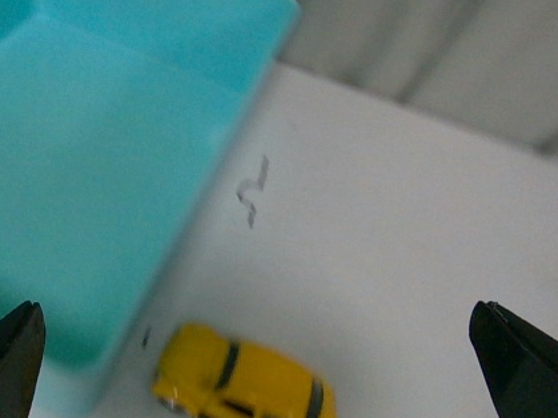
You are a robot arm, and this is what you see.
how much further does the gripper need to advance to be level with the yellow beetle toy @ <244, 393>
approx. 10.9 centimetres

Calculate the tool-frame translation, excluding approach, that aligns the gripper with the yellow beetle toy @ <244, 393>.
1.3 centimetres to the right / 15.8 centimetres down

